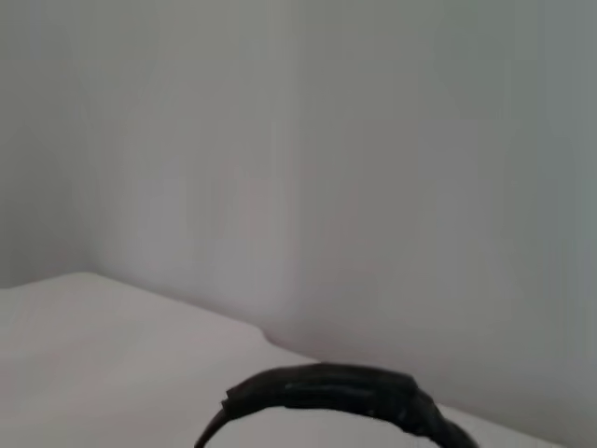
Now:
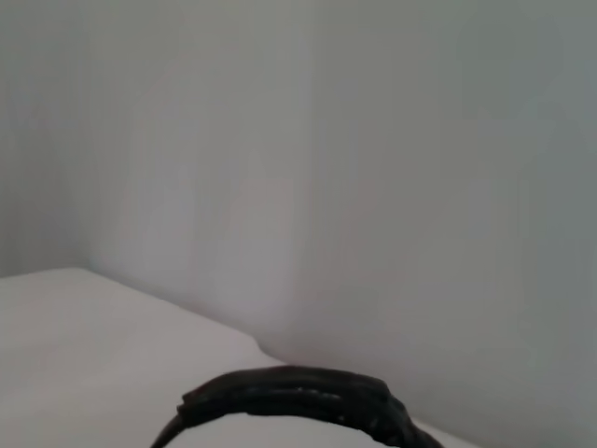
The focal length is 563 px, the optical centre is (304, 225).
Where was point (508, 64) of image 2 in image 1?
[482, 45]
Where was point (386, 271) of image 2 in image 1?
[380, 255]
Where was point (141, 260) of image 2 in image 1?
[144, 260]
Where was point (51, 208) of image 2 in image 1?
[54, 215]
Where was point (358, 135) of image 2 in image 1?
[343, 125]
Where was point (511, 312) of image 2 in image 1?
[502, 287]
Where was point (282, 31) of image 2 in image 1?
[260, 26]
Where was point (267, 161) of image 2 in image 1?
[257, 156]
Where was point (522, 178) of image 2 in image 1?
[503, 157]
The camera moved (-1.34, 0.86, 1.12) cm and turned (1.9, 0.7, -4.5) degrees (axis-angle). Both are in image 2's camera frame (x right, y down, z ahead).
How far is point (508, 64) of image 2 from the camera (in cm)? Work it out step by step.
Match in image 1: (482, 45)
Lens distortion: small
Corrected for the turn = (482, 45) rotated by (-1.9, -0.7, 4.5) degrees = (485, 80)
Parallax in x = 485 - 508 = -23 px
Pixels from centre = 485 - 304 = 181 px
Depth = (focal length · move right - pixels from centre · move ahead) / parallax = (563 · (-1.34) - 181 · 1.12) / (-23) = (-754.42 - 202.72) / (-23) = -957.14 / (-23) = 41.6 cm
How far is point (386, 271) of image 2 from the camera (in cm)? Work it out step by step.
Match in image 1: (380, 255)
Lens distortion: small
Corrected for the turn = (380, 255) rotated by (-1.9, -0.7, 4.5) degrees = (370, 279)
Parallax in x = 370 - 386 = -16 px
Pixels from centre = 370 - 304 = 66 px
Depth = (focal length · move right - pixels from centre · move ahead) / parallax = (563 · (-1.34) - 66 · 1.12) / (-16) = (-754.42 - 73.92) / (-16) = -828.34 / (-16) = 51.8 cm
